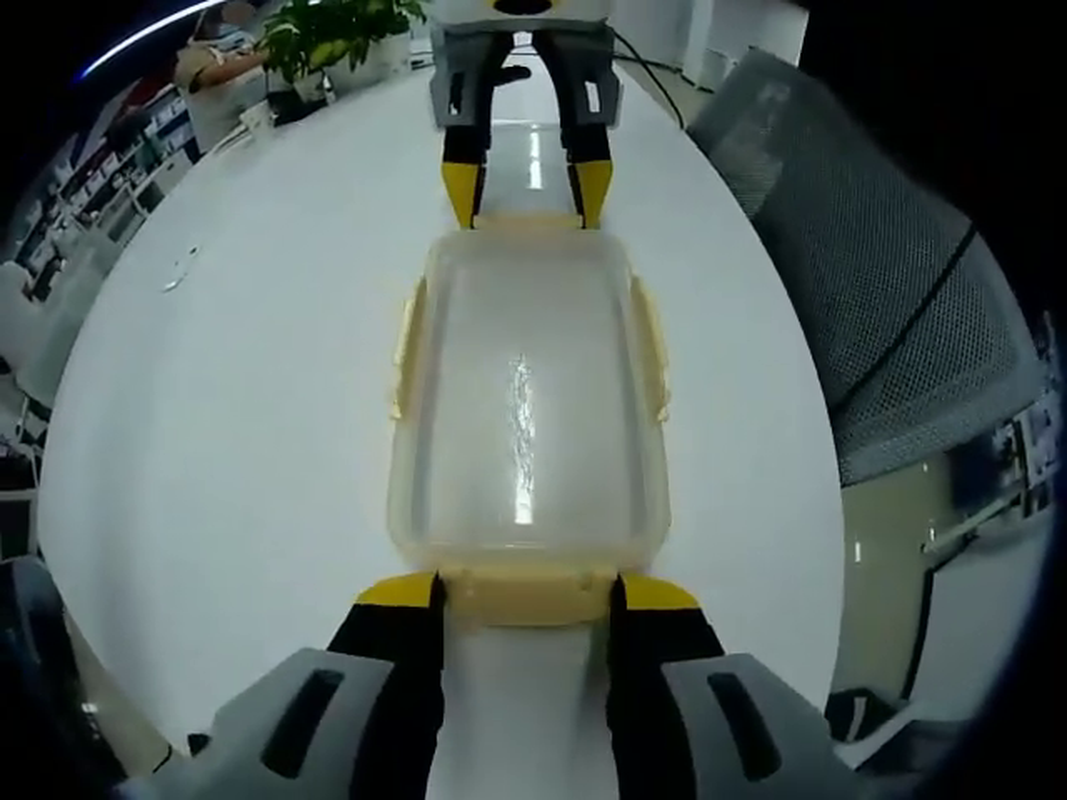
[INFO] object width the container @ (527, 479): 4.5 inches
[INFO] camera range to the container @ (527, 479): 5.4 inches
